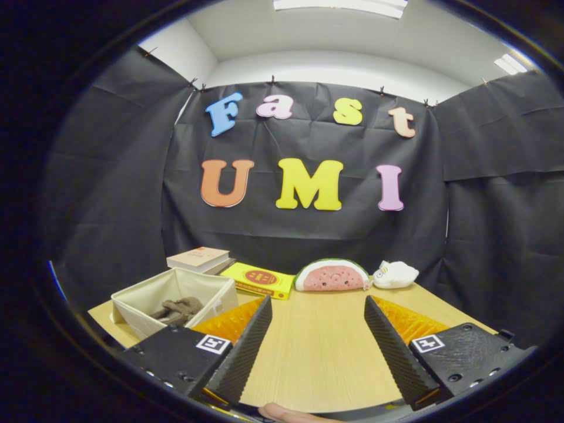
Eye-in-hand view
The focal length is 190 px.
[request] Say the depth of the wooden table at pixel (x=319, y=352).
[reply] Around 30.5 cm.
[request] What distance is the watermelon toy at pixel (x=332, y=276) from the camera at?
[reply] 66.0 cm, roughly.
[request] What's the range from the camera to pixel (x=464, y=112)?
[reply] The camera is 58.0 cm from pixel (x=464, y=112).
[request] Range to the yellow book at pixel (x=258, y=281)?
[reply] Looks like 66.1 cm.
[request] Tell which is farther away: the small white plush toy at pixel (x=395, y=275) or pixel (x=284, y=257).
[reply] Probably pixel (x=284, y=257).
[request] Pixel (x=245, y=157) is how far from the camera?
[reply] Depth: 109.5 cm.
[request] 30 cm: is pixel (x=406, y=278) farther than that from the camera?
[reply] yes
